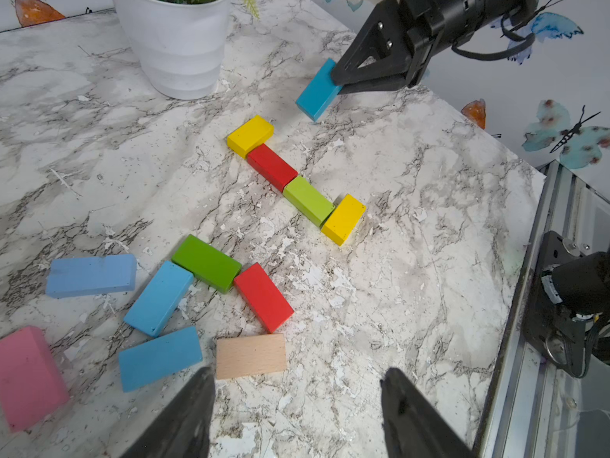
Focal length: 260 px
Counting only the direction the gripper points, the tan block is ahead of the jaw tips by 9.3 cm.
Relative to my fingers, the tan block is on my left.
